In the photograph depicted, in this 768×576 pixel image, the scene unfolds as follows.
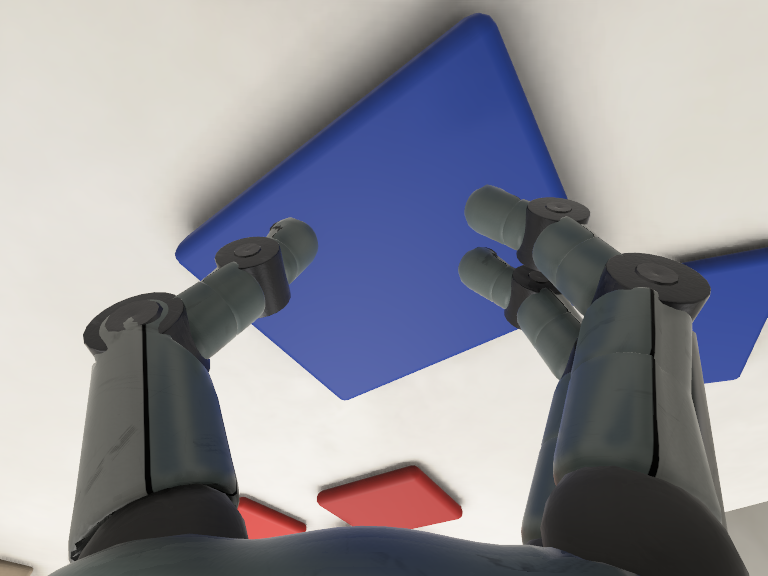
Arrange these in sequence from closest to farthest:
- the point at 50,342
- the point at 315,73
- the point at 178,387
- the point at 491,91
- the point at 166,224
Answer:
the point at 178,387 < the point at 491,91 < the point at 315,73 < the point at 166,224 < the point at 50,342

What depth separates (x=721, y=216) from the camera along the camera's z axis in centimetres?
22.5

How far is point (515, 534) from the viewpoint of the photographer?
1.729 ft

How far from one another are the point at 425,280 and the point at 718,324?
0.222 meters

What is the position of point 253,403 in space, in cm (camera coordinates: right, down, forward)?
(-13.1, 11.6, 35.8)

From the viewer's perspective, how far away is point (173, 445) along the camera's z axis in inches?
2.18

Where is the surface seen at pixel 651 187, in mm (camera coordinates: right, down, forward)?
(162, -61, 216)

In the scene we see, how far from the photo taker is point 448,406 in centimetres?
35.0

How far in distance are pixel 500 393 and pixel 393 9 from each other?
0.997 ft

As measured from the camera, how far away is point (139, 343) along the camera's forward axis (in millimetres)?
72

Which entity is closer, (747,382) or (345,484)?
(747,382)

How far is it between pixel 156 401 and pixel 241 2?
0.631 ft

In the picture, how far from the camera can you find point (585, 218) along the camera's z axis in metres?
0.092

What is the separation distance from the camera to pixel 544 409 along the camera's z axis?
34.8 centimetres

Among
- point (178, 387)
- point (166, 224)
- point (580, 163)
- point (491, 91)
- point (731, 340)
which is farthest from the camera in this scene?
point (731, 340)

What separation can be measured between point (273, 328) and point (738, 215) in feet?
1.026

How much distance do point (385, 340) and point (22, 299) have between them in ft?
0.964

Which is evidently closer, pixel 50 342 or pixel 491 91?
pixel 491 91

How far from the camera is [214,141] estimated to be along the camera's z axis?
20.9 centimetres

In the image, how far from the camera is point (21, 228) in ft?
0.812

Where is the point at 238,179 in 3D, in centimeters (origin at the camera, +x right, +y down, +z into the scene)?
(-9.0, -6.7, 22.2)

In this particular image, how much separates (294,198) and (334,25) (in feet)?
0.281

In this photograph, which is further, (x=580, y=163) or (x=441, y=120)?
(x=580, y=163)
